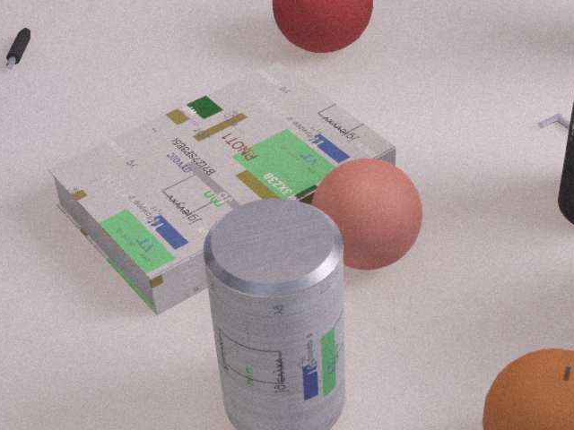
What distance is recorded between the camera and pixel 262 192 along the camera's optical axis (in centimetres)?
67.4

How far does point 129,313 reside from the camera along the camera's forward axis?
2.121 feet

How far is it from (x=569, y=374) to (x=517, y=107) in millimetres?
309

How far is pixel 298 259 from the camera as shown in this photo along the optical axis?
0.501m

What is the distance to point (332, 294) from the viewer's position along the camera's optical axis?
0.510 meters

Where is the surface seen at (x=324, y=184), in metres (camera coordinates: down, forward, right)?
(-0.018, 0.640, 0.022)

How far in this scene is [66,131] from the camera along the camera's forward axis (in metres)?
0.782

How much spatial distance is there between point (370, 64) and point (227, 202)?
0.215 m

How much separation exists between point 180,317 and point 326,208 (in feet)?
0.355

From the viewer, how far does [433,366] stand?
60.7 centimetres

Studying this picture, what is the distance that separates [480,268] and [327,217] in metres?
0.171

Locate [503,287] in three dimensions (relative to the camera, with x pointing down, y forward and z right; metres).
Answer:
(0.043, 0.649, 0.128)

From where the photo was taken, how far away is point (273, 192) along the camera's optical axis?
26.53 inches

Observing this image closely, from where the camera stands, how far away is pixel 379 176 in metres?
0.627

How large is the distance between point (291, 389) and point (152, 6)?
0.462 meters

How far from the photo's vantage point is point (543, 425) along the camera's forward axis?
50.4 centimetres

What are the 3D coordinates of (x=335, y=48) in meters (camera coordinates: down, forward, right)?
(-0.125, 0.818, 0.037)

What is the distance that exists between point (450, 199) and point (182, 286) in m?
0.187
